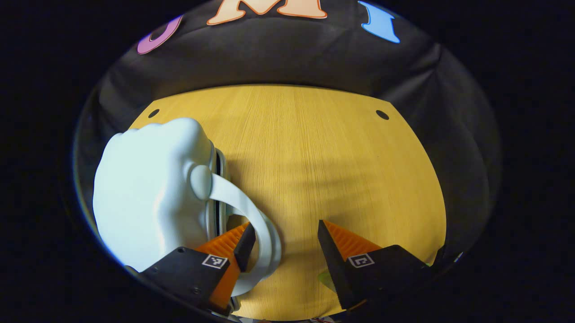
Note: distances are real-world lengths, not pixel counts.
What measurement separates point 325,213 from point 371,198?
8.9 cm

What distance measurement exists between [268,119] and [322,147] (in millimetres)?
129

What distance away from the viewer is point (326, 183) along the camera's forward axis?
0.215 metres

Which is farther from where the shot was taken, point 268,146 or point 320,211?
point 268,146

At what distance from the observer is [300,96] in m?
0.342

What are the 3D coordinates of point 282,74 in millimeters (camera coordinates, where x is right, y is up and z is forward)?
(-13, 282, 325)

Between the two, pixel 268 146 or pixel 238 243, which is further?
pixel 268 146

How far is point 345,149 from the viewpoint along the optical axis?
25.5cm

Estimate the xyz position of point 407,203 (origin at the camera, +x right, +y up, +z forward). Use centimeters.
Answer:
(23.6, -8.8, 19.9)

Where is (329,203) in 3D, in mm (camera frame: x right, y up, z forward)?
(62, -67, 197)

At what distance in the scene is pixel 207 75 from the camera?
0.961ft

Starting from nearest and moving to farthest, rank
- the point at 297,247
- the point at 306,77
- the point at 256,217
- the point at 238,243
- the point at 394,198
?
the point at 238,243
the point at 256,217
the point at 297,247
the point at 394,198
the point at 306,77

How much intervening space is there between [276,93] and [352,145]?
9.79 inches

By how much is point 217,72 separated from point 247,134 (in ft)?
0.866

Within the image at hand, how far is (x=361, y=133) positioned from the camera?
0.934 ft

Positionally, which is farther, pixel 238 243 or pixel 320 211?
pixel 320 211

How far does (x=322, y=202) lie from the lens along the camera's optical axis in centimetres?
19.8

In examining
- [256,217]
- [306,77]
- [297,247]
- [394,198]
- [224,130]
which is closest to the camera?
[256,217]

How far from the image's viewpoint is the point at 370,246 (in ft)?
0.260

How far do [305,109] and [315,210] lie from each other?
0.250m

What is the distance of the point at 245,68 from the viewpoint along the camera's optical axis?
0.971 feet

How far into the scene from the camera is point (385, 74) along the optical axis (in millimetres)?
280

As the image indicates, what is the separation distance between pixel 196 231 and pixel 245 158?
0.151 m
